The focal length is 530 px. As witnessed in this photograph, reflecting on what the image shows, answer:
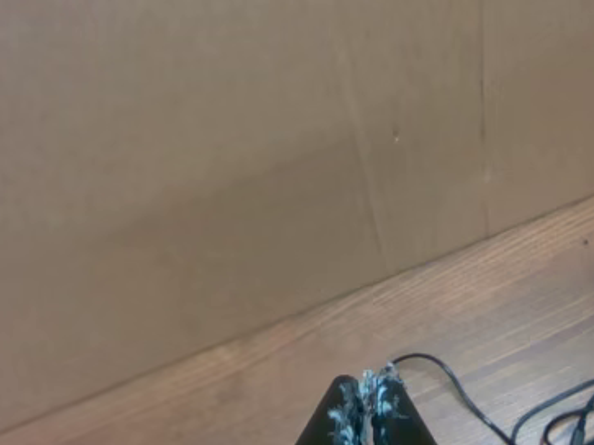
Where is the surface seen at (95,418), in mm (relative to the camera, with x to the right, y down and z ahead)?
(-248, 245, 710)

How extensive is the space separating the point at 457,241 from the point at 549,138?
0.588ft

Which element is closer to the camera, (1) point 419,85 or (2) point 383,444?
(2) point 383,444

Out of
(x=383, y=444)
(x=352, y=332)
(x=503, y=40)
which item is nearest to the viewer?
(x=383, y=444)

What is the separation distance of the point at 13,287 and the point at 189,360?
0.765 feet

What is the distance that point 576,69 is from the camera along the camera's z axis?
534mm

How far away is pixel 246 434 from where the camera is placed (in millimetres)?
633

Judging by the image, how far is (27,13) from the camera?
403 millimetres

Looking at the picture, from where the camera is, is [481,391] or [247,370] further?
[247,370]

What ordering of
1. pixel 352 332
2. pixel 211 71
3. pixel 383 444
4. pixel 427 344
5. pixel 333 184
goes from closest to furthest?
pixel 383 444, pixel 211 71, pixel 333 184, pixel 427 344, pixel 352 332

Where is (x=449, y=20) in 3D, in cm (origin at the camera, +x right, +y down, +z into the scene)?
(13.8, -18.4, 46.6)

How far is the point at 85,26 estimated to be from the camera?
416 mm

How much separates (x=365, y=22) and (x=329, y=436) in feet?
1.426

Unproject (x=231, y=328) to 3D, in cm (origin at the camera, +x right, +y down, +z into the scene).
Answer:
(-8.1, 13.6, 70.5)

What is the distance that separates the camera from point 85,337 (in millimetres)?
655

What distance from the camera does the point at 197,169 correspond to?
0.525 m

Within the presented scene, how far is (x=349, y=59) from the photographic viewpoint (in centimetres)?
47.5

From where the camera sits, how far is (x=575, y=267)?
63.2 cm

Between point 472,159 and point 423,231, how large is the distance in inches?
4.54

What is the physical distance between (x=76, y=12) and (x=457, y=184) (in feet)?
1.381

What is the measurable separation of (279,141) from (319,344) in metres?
0.284

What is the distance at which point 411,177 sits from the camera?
59.2 cm

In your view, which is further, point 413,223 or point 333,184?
point 413,223
